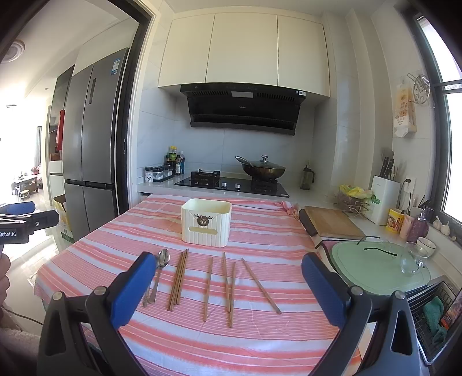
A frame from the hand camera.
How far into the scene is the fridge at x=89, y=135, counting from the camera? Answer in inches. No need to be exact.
About 39 inches.

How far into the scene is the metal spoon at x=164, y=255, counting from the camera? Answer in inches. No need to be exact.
About 19 inches.

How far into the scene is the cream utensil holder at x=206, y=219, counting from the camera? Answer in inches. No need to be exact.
About 22 inches.

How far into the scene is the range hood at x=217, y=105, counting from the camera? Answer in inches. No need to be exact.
About 50 inches.

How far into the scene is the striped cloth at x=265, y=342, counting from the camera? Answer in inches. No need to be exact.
About 10 inches.

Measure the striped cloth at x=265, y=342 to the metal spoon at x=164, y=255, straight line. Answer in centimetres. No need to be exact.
About 36 centimetres.

